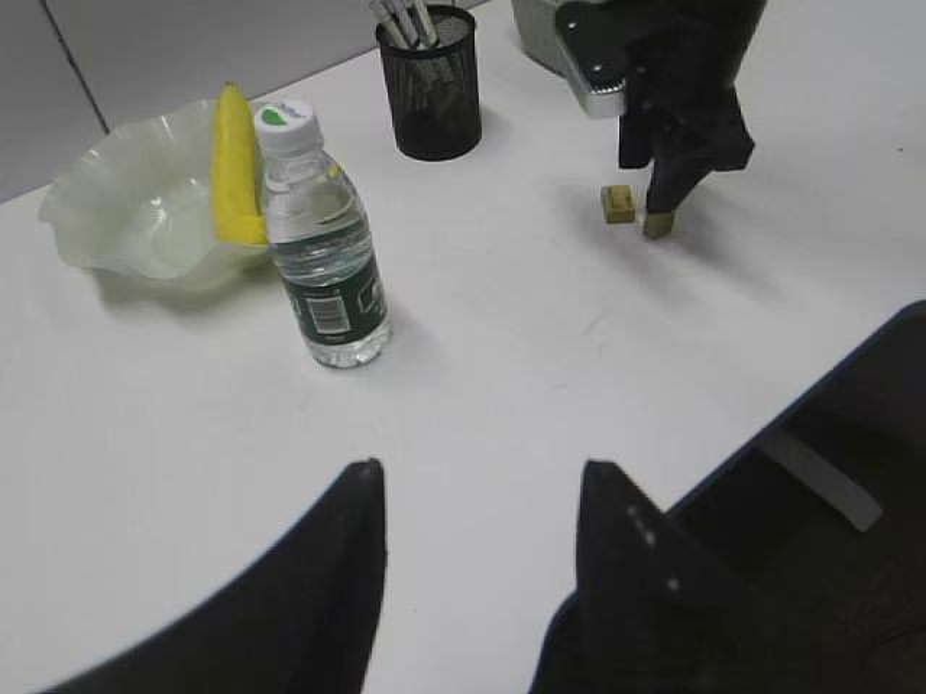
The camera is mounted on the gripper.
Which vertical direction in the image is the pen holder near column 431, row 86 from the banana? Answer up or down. up
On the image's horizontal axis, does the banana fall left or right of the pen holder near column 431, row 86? left
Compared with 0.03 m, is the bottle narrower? no
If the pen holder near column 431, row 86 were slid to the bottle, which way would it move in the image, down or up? down
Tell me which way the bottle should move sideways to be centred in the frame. right
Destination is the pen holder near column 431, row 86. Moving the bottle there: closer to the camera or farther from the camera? farther
